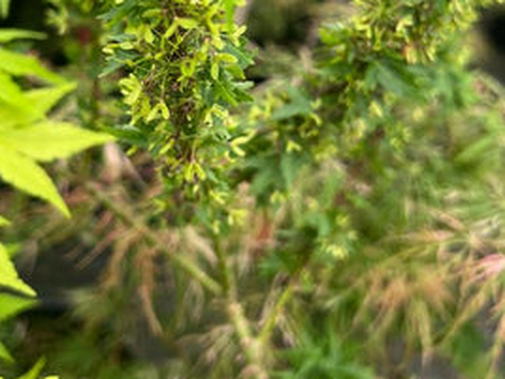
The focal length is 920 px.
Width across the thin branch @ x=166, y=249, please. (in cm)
0.4cm

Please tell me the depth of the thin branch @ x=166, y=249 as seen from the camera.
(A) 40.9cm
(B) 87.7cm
(A) 40.9cm

